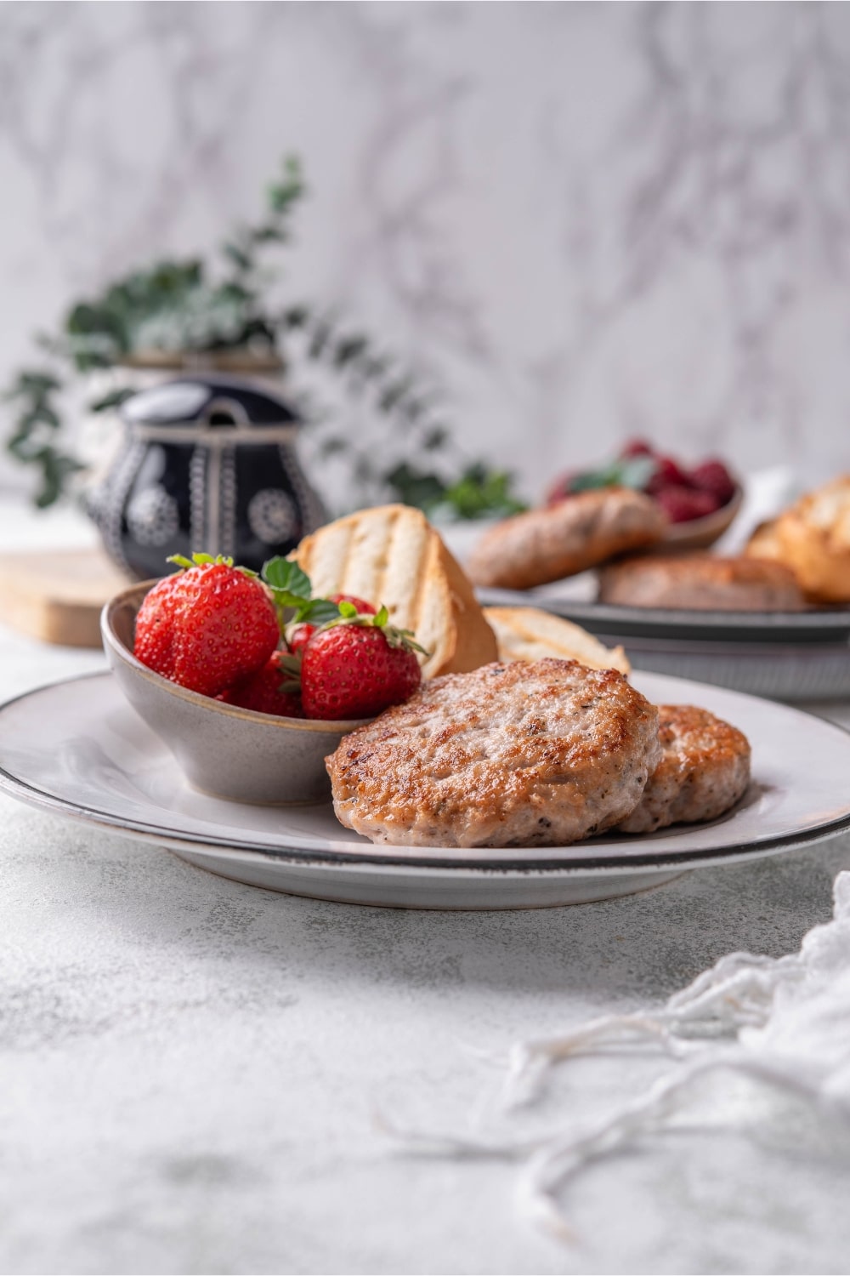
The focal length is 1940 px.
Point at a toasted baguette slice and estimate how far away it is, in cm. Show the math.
Position in the image: (403, 582)
Edge pixels: (329, 523), (495, 656)
Size in pixels = sqrt((495 - 329)^2 + (656 - 523)^2) = 213 px
True size: about 6.2 cm
Depth = focal length * true size / size in pixels = 1940 * 6.2 / 213 = 56.5 cm
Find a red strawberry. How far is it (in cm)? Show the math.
Position in the image: (206, 625)
Edge pixels: (134, 645), (273, 609)
Size in pixels = sqrt((273 - 134)^2 + (645 - 609)^2) = 144 px
True size: about 3.7 cm
Depth = focal length * true size / size in pixels = 1940 * 3.7 / 144 = 49.8 cm
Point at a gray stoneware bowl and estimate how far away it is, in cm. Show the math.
Position in the image: (221, 726)
Edge pixels: (101, 632), (325, 798)
Size in pixels = sqrt((325 - 101)^2 + (798 - 632)^2) = 279 px
True size: about 7.0 cm
Depth = focal length * true size / size in pixels = 1940 * 7.0 / 279 = 48.7 cm
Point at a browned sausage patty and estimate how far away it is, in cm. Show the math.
Position in the image: (498, 760)
Edge pixels: (333, 788), (656, 731)
Size in pixels = sqrt((656 - 333)^2 + (788 - 731)^2) = 328 px
True size: about 7.7 cm
Depth = focal length * true size / size in pixels = 1940 * 7.7 / 328 = 45.5 cm
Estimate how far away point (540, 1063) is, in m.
0.396
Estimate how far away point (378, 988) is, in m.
0.428
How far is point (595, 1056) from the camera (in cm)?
40.4
